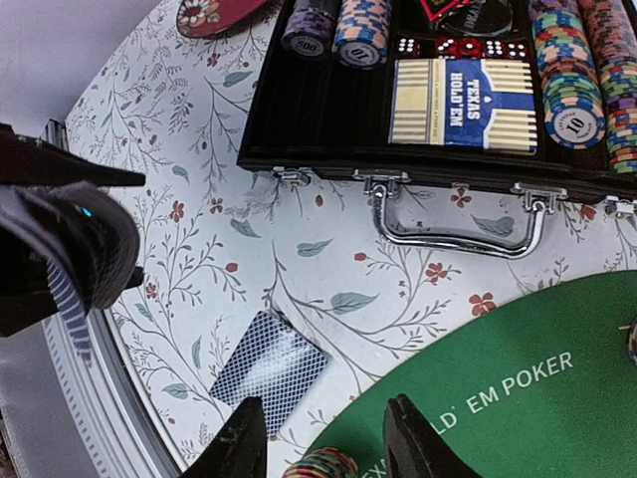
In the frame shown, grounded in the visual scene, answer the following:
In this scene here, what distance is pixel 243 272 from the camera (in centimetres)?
24.9

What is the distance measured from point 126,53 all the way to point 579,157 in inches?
21.28

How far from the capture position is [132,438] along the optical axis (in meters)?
0.269

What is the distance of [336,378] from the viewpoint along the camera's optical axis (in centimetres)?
21.1

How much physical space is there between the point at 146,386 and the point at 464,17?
1.364 ft

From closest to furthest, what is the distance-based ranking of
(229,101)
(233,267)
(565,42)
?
(565,42) < (233,267) < (229,101)

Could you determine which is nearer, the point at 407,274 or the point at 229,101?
the point at 407,274

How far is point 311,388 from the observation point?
21.6cm

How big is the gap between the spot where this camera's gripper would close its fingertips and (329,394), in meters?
0.128

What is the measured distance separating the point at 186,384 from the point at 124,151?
26.1 centimetres

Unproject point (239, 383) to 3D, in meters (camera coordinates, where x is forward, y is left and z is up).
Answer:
(0.233, 0.060, -0.110)

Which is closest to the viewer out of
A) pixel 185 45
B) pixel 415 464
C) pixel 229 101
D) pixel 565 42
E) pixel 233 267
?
pixel 415 464

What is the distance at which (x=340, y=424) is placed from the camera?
202 millimetres

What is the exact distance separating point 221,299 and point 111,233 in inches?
6.16

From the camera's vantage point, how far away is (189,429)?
246 millimetres

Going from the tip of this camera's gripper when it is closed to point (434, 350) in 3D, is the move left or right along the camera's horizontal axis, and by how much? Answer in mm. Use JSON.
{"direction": "right", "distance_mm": 68}

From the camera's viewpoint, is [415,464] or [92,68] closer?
[415,464]

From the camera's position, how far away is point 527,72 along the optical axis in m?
0.167

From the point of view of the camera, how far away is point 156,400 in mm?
263

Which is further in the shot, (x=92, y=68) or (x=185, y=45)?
(x=92, y=68)

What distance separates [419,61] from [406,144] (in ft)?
0.208

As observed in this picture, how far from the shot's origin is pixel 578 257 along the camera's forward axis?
0.167 metres

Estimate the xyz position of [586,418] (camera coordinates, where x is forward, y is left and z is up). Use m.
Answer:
(0.144, -0.166, -0.113)

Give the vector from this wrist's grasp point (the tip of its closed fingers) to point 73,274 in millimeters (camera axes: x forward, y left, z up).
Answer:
(-14, 73, 42)

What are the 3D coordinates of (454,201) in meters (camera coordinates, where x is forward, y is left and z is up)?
(0.203, -0.085, 0.022)

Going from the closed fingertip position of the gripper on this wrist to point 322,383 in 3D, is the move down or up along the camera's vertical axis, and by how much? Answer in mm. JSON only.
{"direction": "down", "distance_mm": 46}

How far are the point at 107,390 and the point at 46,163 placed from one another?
0.294 m
